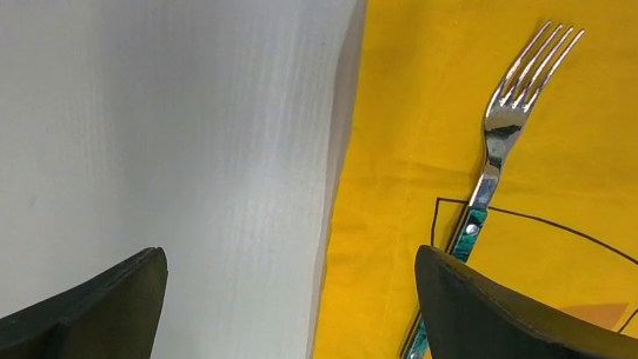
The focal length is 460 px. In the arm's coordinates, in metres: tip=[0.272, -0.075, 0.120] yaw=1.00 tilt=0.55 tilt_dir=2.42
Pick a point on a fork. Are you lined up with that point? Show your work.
Fork: pixel (513, 98)
Going straight down, the gripper lands at: (273, 171)
Offset right in the image: about 0.127 m
Offset up in the image: about 0.037 m
Image right, in the arm's axes = (cos(yaw), sin(yaw)) = (cos(1.00), sin(1.00)) = (0.540, 0.841)
Image up, in the arm's axes = (-sin(yaw), cos(yaw)) = (-0.841, 0.540)
Move = offset right * image right + offset up * image up = 0.127 * (0.540, 0.841) + 0.037 * (-0.841, 0.540) = (0.037, 0.127) m
New position = tip + move = (0.272, -0.075) + (0.037, 0.127) = (0.309, 0.052) m
Length of the move = sqrt(0.037^2 + 0.127^2) = 0.132 m
Lined up (within 0.02 m)? 0.132 >= 0.02, so no
